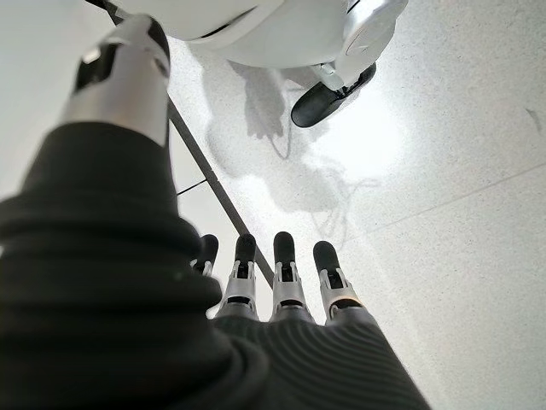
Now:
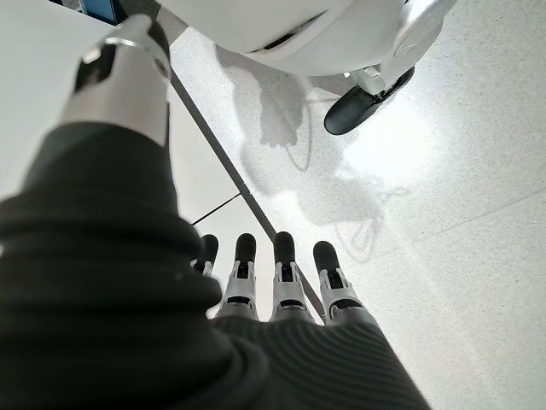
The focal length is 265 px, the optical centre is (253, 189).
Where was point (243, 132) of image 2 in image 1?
[212, 118]
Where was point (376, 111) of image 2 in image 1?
[340, 106]
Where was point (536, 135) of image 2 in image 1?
[480, 138]
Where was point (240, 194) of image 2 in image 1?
[205, 180]
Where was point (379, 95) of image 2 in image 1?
[341, 91]
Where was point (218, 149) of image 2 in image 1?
[186, 134]
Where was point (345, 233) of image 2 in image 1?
[306, 222]
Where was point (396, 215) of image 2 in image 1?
[353, 207]
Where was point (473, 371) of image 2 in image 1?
[413, 351]
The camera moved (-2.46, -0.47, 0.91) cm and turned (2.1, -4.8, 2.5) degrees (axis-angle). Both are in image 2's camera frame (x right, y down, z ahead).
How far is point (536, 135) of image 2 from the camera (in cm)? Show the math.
Match in image 1: (480, 138)
Lens distortion: too large to triangulate
Depth ≈ 47.2 cm
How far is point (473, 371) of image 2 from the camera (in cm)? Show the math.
Match in image 1: (413, 351)
Lens distortion: too large to triangulate
Depth ≈ 59.3 cm
